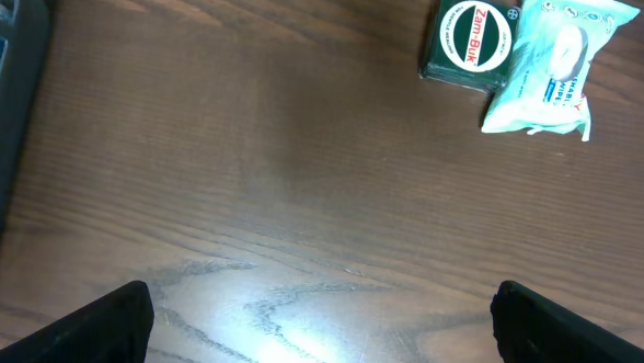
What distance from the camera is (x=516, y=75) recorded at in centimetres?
26.6

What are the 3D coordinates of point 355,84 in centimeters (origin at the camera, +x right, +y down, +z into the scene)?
(2.7, -7.8, 28.7)

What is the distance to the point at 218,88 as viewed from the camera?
283 millimetres

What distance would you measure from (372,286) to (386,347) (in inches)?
1.86

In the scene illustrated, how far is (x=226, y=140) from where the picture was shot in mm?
281

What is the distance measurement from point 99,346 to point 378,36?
0.28 metres

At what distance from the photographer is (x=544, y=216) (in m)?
0.29

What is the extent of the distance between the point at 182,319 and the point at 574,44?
14.10 inches

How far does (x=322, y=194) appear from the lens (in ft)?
0.92

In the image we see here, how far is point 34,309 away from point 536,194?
40.4 centimetres

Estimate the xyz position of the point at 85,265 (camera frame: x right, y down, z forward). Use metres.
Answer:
(-0.183, 0.065, 0.272)

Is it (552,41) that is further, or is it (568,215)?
(568,215)

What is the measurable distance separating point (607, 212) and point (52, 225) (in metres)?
0.44

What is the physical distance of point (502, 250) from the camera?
0.28 metres

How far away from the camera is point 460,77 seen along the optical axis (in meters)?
0.27

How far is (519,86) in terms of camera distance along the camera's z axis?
26.3 centimetres

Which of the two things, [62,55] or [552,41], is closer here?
[552,41]

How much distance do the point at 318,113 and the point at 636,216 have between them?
0.27 meters

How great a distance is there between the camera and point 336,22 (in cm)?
28.9

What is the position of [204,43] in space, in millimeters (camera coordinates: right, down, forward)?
(-96, -112, 285)
